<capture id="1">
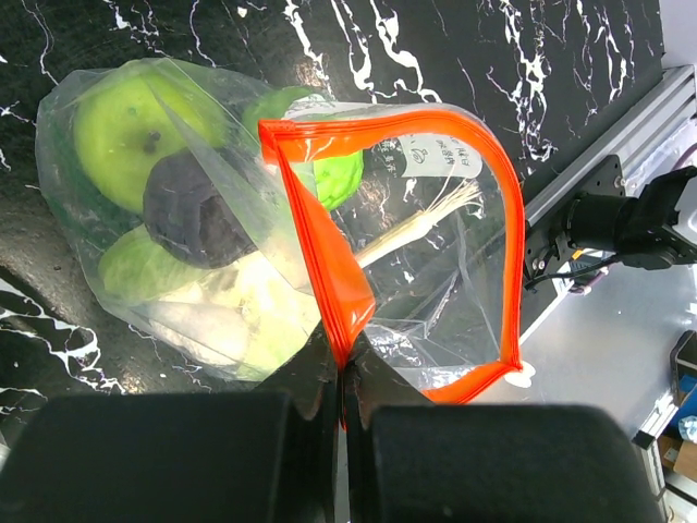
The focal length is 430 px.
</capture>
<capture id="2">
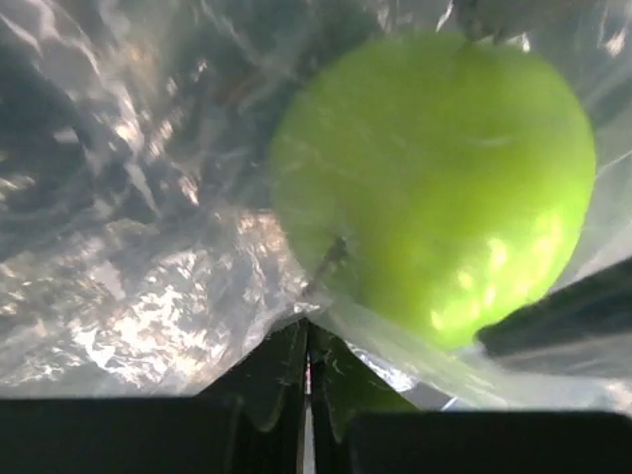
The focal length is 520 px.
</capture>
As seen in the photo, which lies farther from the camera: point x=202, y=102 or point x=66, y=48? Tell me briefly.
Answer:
Point x=202, y=102 is more distant.
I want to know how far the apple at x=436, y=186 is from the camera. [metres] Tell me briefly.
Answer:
I'd say 0.12 metres.
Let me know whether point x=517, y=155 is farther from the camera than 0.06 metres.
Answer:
Yes
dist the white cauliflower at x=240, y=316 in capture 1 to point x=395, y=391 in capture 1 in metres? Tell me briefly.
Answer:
About 0.16 metres, straight-line.
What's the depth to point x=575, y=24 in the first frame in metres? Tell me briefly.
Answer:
Estimated at 0.45 metres.
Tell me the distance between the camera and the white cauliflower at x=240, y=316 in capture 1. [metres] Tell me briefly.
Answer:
Close to 0.23 metres.
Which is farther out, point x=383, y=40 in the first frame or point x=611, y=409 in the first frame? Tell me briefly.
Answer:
That would be point x=611, y=409 in the first frame.
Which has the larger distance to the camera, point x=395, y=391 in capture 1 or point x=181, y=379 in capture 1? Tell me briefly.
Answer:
Point x=181, y=379 in capture 1, by depth.
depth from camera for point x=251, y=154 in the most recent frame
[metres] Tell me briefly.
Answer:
I'd say 0.15 metres.
